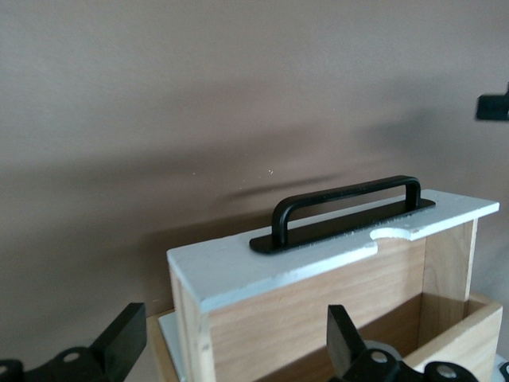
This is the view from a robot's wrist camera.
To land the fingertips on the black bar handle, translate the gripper 3.7 cm right, 4.9 cm up and 7.8 cm forward.
